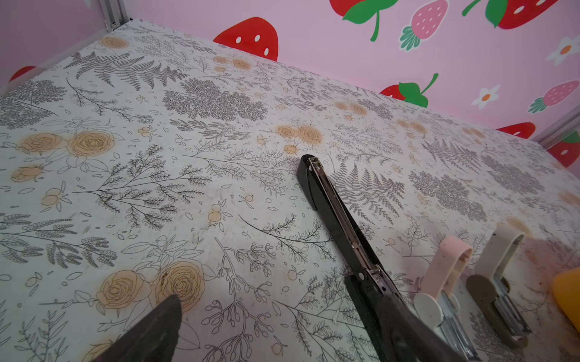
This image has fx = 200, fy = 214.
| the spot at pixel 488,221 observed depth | 31.7 cm |
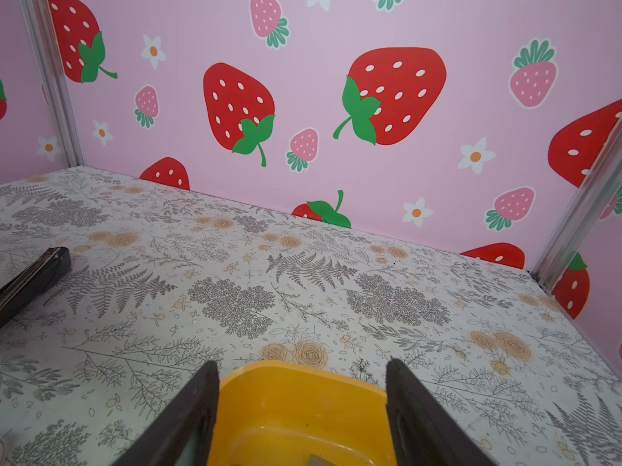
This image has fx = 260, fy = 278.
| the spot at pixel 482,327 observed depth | 38.7 cm |
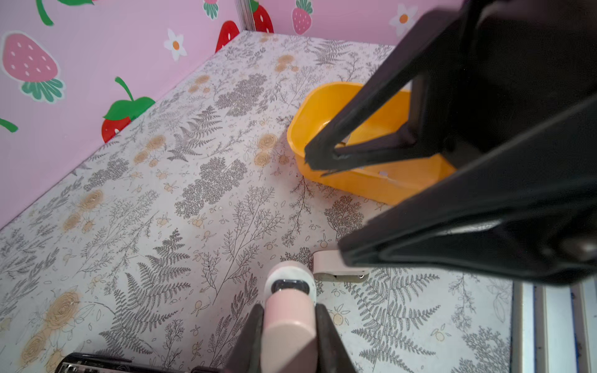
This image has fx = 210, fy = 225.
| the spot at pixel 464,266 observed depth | 7.3 cm |
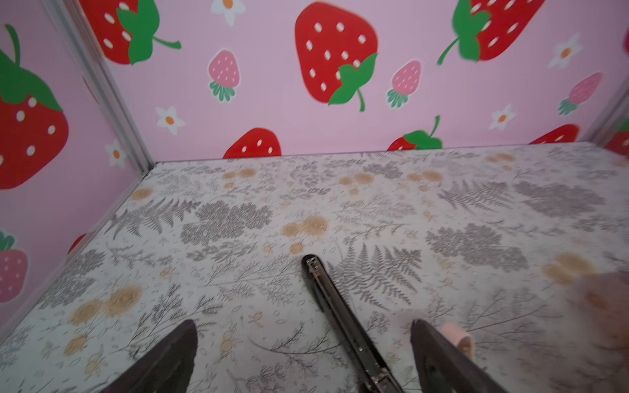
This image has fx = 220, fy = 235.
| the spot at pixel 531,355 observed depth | 22.7 cm |
